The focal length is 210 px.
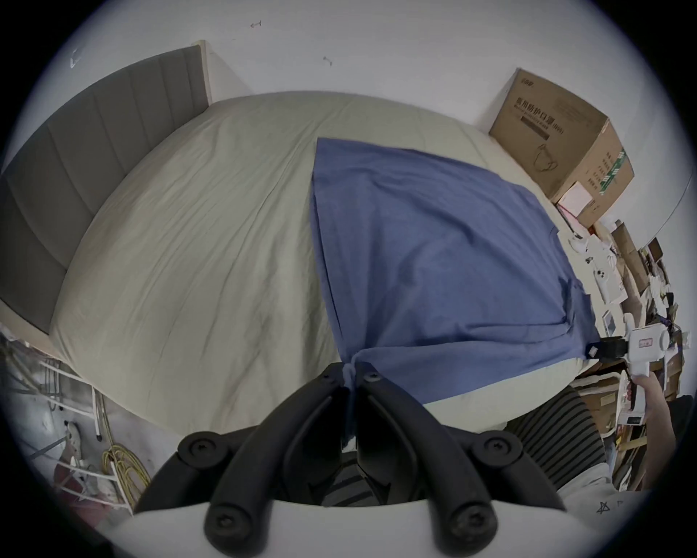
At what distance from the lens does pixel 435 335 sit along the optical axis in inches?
7.80

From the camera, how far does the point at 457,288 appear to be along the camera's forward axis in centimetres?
23.5

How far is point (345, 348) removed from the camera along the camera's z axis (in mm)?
183

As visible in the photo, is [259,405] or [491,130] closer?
[259,405]

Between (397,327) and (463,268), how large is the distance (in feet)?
0.436

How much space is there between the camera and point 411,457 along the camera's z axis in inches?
1.75

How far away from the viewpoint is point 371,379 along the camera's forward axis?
0.083m

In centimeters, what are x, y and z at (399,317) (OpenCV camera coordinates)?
(5.2, 3.8, 20.4)

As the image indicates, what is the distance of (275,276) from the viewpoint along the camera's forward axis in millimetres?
216

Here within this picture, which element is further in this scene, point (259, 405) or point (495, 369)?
point (495, 369)

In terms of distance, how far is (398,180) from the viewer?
0.325 meters

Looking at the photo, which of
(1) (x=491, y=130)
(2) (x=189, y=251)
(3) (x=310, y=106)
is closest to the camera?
(2) (x=189, y=251)

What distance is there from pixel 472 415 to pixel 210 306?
30.7 cm

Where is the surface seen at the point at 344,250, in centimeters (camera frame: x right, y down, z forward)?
(-0.5, -3.4, 23.9)

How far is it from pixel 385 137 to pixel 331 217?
0.341 meters

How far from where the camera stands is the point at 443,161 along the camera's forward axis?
0.385 meters

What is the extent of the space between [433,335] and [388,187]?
23.7 centimetres

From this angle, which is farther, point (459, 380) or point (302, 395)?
point (459, 380)

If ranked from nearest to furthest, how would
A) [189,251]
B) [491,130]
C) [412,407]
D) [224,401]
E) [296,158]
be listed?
[412,407]
[224,401]
[189,251]
[296,158]
[491,130]

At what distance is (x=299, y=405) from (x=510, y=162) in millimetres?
1038

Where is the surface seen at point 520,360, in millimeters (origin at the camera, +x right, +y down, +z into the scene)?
(214, 100, 186)

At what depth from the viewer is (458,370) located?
0.173 meters

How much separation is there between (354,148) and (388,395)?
41.8 centimetres
